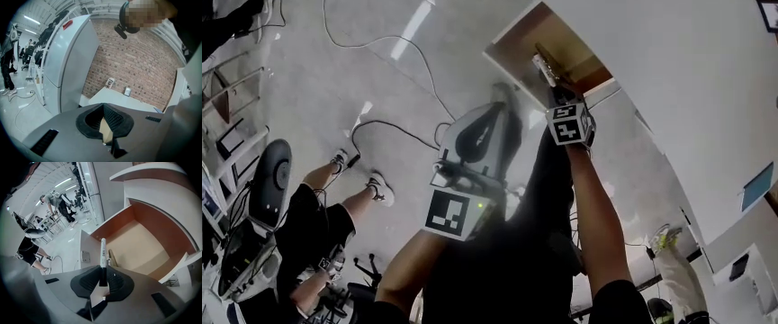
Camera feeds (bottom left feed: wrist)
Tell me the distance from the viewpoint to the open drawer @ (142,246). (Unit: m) approximately 0.176 m
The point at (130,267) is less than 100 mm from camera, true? no
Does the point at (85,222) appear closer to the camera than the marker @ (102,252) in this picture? no
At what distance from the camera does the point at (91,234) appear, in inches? approximately 10.1 in
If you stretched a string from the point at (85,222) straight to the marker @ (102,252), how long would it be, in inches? approximately 62.7 in
